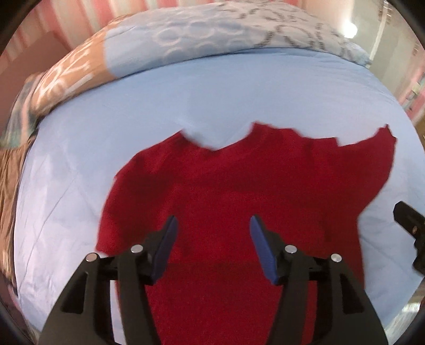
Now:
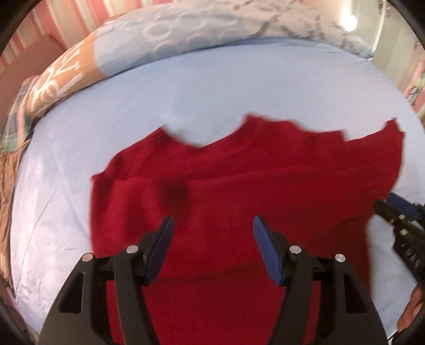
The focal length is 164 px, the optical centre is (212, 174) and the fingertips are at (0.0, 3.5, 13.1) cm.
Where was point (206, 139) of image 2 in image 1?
[219, 143]
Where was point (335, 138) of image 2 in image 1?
[330, 144]
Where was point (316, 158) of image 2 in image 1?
[314, 162]
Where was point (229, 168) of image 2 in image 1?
[238, 171]
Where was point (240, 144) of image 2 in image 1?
[248, 148]
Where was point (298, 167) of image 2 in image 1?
[298, 171]
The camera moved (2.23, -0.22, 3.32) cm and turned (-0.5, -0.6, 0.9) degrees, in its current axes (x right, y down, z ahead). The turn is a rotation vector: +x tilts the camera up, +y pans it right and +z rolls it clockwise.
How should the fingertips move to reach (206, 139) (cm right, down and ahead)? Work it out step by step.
Same point in image 1: (219, 143)
Lens distortion: small
With the camera's turn undone = (219, 143) rotated by (0.5, 0.6, -0.9) degrees = (220, 141)
Disparity in x = 220 - 206 = 14 px
Pixels from centre = 220 - 212 = 8 px
Depth = (focal length * move right - pixels from centre * move ahead) / disparity = (164 * 2.23 - 8 * 3.32) / 14 = (365.72 - 26.56) / 14 = 339.16 / 14 = 24.2 cm
Right of the camera: about -1.0 cm
Down from the camera: about -5.3 cm
From the fingertips = (right, down, depth) - fingertips = (-1.0, -5.3, 24.2) - (0.0, 3.5, 13.1) = (-1.0, -8.8, 11.1) cm
Between the fingers? no
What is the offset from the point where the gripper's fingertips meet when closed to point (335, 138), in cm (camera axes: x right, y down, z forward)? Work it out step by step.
Same point in image 1: (330, 144)
Lens distortion: too large to triangulate
Estimated depth: about 19.7 cm
Right of the camera: about 18.9 cm
Down from the camera: about -5.6 cm
From the fingertips = (right, down, depth) - fingertips = (18.9, -5.6, 19.7) - (0.0, 3.5, 13.1) = (18.9, -9.1, 6.6) cm
Between the fingers? no
